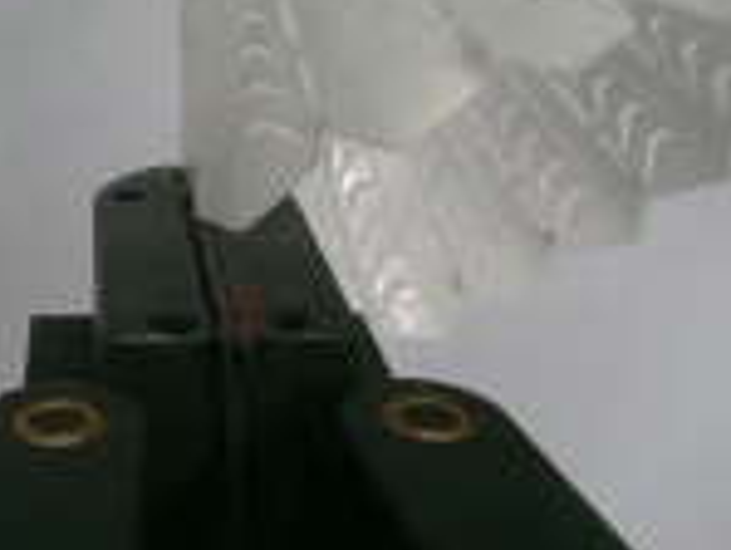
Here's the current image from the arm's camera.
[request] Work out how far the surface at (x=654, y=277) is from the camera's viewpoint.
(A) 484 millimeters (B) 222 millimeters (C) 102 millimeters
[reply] B
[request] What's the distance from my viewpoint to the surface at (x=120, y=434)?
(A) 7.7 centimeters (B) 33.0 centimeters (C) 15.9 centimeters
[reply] A
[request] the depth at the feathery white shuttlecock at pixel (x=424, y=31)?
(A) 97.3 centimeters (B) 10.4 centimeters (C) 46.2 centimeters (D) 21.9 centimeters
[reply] B
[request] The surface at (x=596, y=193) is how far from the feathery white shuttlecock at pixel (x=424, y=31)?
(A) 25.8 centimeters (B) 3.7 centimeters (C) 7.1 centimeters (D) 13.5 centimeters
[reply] B
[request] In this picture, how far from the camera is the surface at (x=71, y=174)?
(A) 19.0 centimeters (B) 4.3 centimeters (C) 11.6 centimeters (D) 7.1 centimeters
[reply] A
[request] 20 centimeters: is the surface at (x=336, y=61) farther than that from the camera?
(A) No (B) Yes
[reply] A
